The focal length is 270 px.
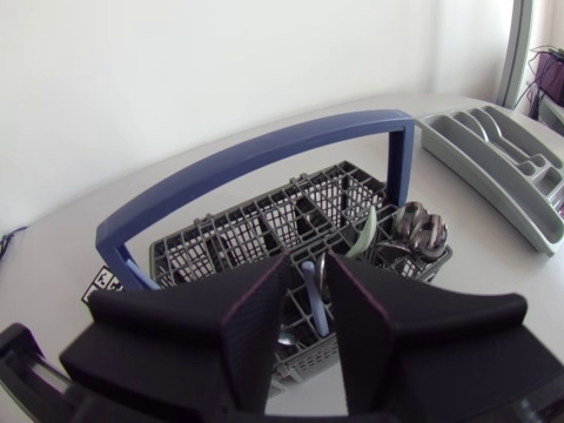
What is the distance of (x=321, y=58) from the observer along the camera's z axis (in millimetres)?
554

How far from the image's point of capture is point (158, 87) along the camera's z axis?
0.460 m

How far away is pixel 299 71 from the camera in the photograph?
1.835 ft

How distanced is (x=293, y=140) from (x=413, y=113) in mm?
593

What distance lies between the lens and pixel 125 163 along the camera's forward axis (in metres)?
0.532

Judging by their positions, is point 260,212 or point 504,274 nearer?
point 260,212

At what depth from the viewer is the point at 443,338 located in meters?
0.037

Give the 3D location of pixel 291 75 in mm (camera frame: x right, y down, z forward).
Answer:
(18, -314, 561)

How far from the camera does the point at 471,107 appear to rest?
1.532 feet

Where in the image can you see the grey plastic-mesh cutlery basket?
(208,254)

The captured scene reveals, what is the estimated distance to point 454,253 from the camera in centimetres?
30.2

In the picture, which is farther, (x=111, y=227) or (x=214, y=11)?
(x=214, y=11)

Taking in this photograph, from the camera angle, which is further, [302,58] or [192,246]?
[302,58]

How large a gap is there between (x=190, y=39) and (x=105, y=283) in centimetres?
45.1

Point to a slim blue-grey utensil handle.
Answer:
(313,308)

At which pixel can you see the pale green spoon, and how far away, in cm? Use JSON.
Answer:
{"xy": [369, 232], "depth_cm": 15.9}

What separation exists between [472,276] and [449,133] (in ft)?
1.054

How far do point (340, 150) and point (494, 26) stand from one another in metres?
1.014

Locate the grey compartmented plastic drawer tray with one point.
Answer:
(508, 159)

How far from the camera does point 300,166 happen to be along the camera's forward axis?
0.472 metres

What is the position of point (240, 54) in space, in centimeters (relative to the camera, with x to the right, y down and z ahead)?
(-9.5, -32.5, 48.5)
